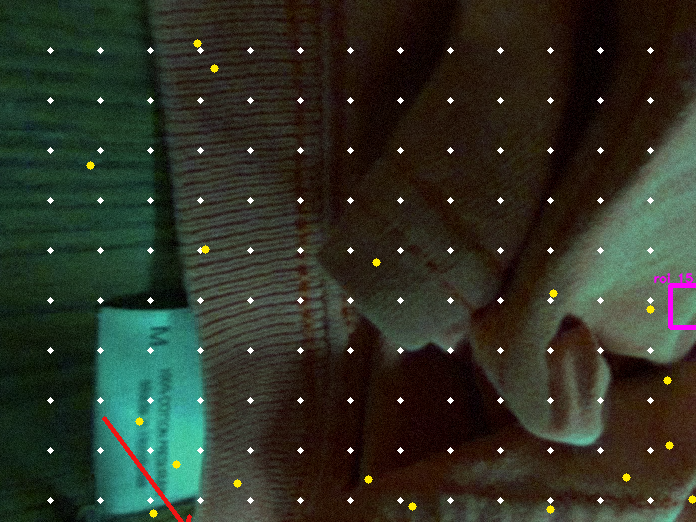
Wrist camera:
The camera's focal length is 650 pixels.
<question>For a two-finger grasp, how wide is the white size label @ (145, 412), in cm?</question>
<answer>1.4</answer>
